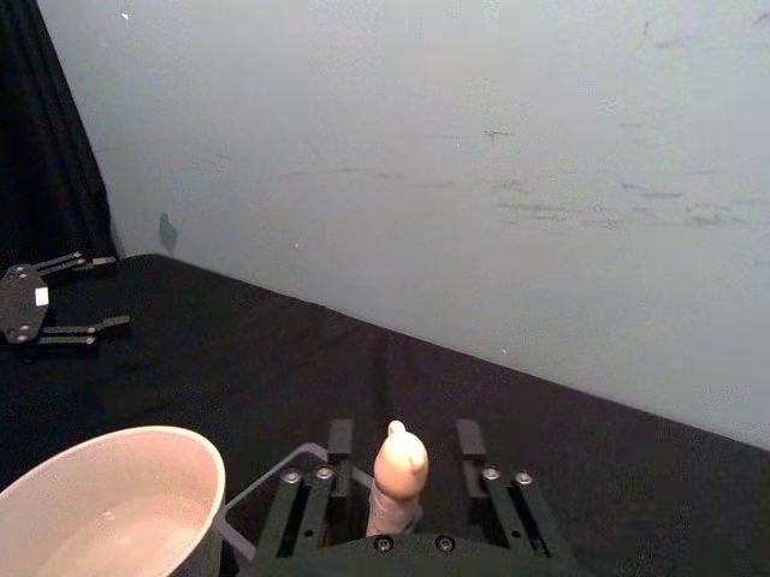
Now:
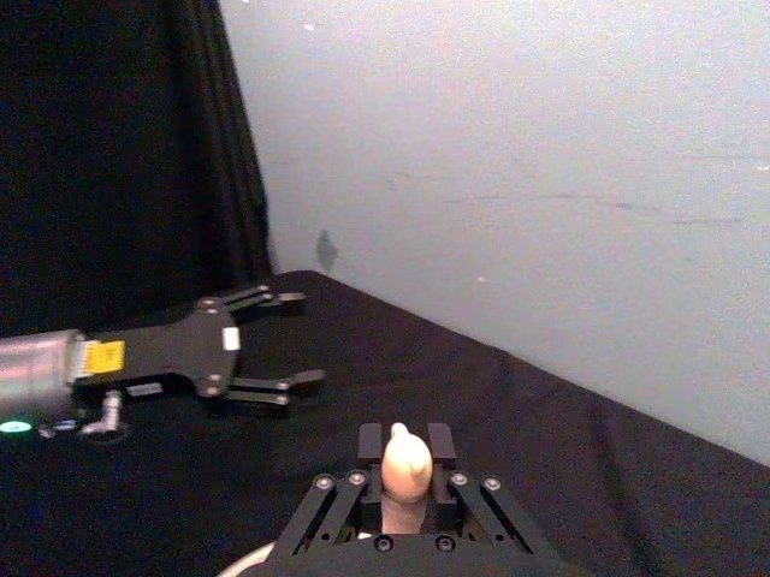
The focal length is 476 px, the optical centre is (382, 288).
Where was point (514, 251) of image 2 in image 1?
[316, 219]
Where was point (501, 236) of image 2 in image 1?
[305, 206]
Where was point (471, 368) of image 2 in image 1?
[289, 322]
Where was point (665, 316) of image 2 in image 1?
[421, 261]
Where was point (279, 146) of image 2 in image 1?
[110, 131]
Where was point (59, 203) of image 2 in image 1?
out of view
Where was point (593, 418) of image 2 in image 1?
[378, 348]
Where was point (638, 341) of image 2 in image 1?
[408, 284]
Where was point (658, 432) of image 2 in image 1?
[423, 351]
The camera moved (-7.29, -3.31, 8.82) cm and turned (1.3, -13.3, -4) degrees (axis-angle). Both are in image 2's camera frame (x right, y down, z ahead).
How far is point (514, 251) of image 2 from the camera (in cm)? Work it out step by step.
In image 1: (316, 219)
Lens distortion: small
Corrected for the turn = (316, 219) rotated by (-1.3, 13.3, 4) degrees = (432, 230)
Parallax in x = 432 - 514 = -82 px
Pixels from centre = 432 - 382 = 50 px
Depth = (focal length * move right - pixels from centre * move ahead) / parallax = (476 * (-7.29) - 50 * 8.82) / (-82) = (-3470.04 - 441) / (-82) = -3911.04 / (-82) = 47.7 cm
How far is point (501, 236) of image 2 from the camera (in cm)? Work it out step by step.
In image 1: (305, 206)
Lens distortion: small
Corrected for the turn = (305, 206) rotated by (-1.3, 13.3, 4) degrees = (422, 217)
Parallax in x = 422 - 501 = -79 px
Pixels from centre = 422 - 382 = 40 px
Depth = (focal length * move right - pixels from centre * move ahead) / parallax = (476 * (-7.29) - 40 * 8.82) / (-79) = (-3470.04 - 352.8) / (-79) = -3822.84 / (-79) = 48.4 cm
